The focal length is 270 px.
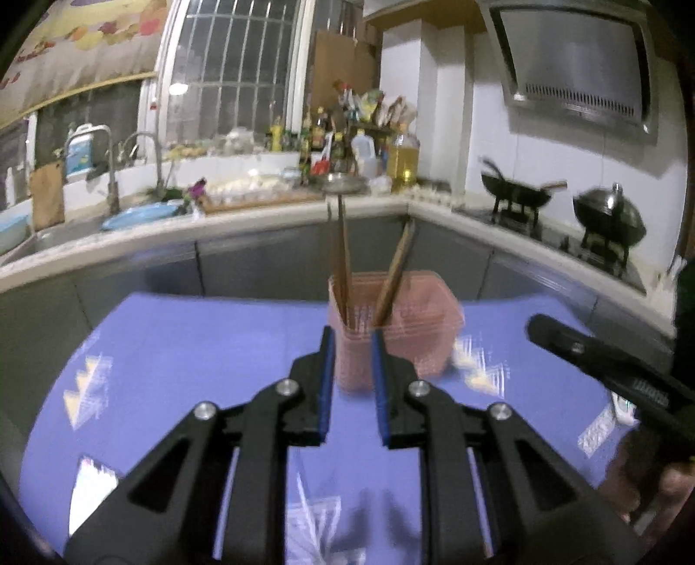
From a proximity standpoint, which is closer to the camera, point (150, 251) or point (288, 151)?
point (150, 251)

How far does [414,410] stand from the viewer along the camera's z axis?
74 millimetres

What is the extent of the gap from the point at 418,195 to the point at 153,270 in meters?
1.010

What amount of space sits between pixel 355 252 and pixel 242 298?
411mm

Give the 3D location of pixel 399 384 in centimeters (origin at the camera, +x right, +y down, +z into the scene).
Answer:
(1.6, 3.7, 8.5)

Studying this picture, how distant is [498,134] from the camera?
1.073m

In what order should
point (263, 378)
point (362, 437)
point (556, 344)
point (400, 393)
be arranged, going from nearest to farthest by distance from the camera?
point (400, 393) → point (556, 344) → point (362, 437) → point (263, 378)

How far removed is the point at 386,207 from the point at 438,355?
0.699 metres

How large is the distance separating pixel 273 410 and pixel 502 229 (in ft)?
2.875

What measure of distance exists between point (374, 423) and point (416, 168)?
1.174m

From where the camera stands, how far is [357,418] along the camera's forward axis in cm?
28.9

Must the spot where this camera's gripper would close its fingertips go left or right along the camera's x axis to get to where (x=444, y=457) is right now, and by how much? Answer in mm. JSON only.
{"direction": "right", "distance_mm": 23}

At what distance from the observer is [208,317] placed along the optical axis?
1.415 ft

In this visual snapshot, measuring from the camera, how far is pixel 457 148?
1196 mm

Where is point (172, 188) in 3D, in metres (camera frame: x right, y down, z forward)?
(-0.691, -0.333, 0.824)

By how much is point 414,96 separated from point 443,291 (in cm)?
122.8

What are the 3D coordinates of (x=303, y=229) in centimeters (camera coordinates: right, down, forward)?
(-14.2, -13.5, 77.4)

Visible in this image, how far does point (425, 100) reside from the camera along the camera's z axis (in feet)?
3.790

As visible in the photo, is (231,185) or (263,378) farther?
(231,185)

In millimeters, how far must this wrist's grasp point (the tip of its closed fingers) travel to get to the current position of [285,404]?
63

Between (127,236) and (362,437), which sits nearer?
(362,437)

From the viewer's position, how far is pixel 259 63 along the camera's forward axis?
1064mm

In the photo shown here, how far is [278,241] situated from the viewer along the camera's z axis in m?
0.738

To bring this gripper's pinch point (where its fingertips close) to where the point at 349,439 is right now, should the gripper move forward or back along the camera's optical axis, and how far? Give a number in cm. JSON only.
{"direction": "forward", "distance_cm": 13.2}

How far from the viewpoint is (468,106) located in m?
1.103

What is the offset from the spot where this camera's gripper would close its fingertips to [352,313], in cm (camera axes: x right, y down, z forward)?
(0.1, 1.7, 22.7)

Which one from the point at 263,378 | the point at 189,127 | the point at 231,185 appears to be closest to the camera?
the point at 263,378
